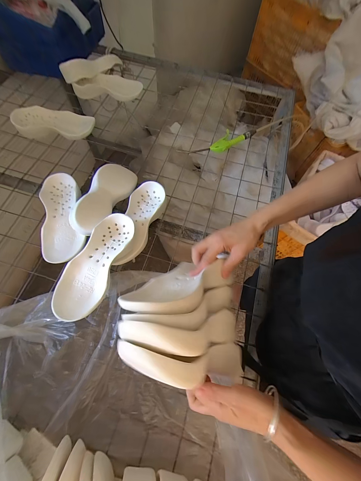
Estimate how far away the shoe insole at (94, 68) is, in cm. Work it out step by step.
Opposite edges: (61, 74), (120, 59)
Actual size ≈ 21.8 cm
Apparent size = √((120 − 61)² + (74 − 59)²) = 61 px
Focal length ≈ 200 px
Distance = focal length × actual size ÷ apparent size = 200 × 21.8 ÷ 61 = 71.5 cm
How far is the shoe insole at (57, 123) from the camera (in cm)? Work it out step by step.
Opposite edges: (10, 121), (95, 123)
Actual size ≈ 28.3 cm
Apparent size = √((95 − 10)² + (123 − 121)²) = 85 px
Distance = focal length × actual size ÷ apparent size = 200 × 28.3 ÷ 85 = 66.6 cm
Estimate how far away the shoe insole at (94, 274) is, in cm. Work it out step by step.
Opposite edges: (118, 213), (64, 321)
Actual size ≈ 27.7 cm
Apparent size = √((118 − 64)² + (321 − 213)²) = 121 px
Distance = focal length × actual size ÷ apparent size = 200 × 27.7 ÷ 121 = 45.8 cm
